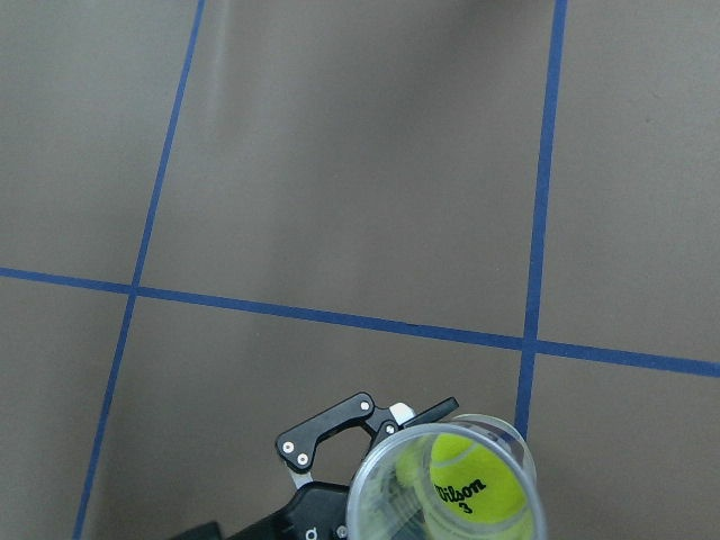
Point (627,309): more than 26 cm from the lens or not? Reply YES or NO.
YES
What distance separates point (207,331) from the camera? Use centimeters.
50.8 cm
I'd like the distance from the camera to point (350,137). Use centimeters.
49.7 cm
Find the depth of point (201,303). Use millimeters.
518 mm
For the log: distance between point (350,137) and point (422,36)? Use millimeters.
117 mm
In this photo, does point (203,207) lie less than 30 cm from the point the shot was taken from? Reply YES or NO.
NO
